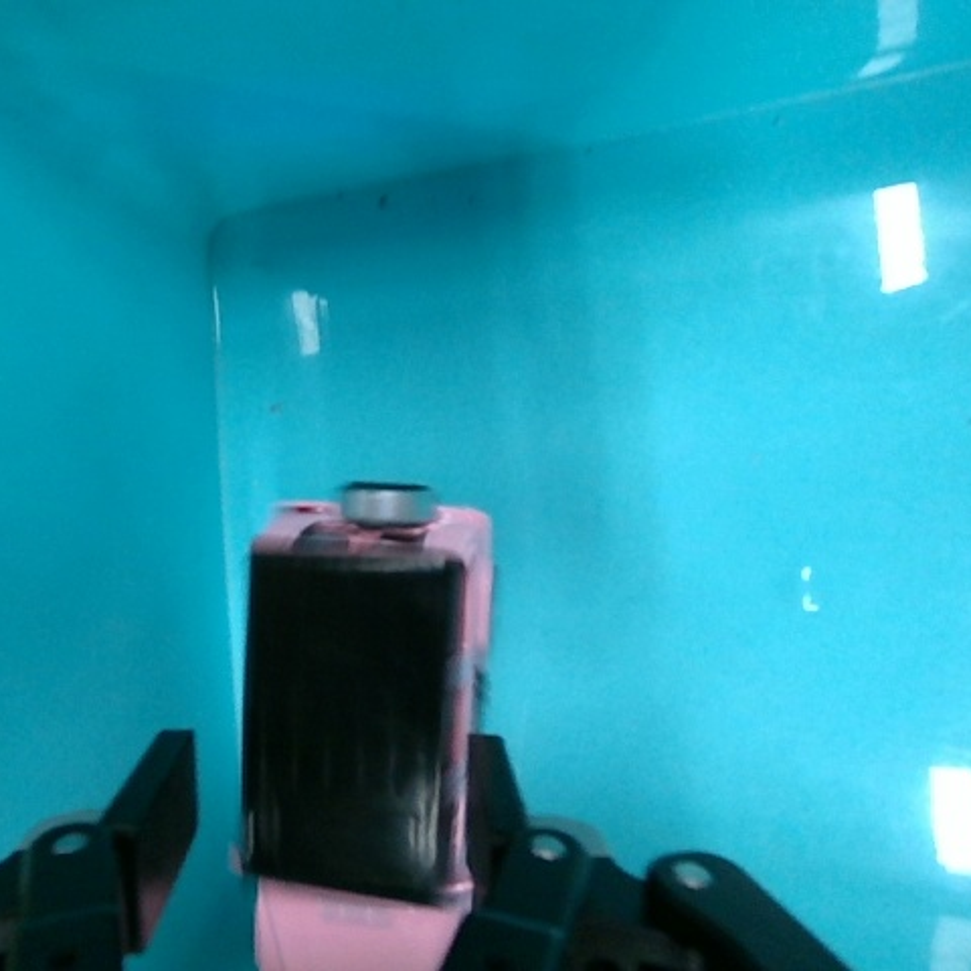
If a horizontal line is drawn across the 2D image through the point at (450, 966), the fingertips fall above it.
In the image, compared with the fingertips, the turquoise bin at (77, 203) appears higher.
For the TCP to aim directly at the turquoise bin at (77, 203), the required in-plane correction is 65 mm left and 126 mm up.
